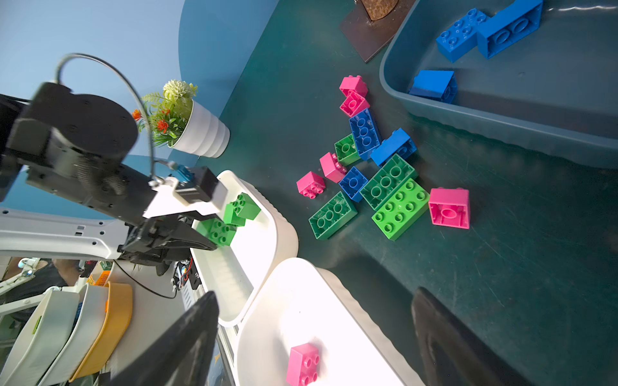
The arm sets a ruler down so it separates the blue brick seen at [516, 22] from the green lego seen at [335, 213]. Which side of the ruler is the green lego seen at [335, 213] on in the image, left or right?
=> left
Suppose the small pink lego seen at [449, 201] gets flicked horizontally so it crosses the whole picture before leaving. Does it go left or right?
=> left
From which side of the photo should a sideways-moving cover start so that the green lego seen at [335, 213] stays visible longer than the small pink lego seen at [449, 201], left or right?
=> right
After spinning the image a half circle, would the blue brick seen at [516, 22] lie left or right of centre?
=> left
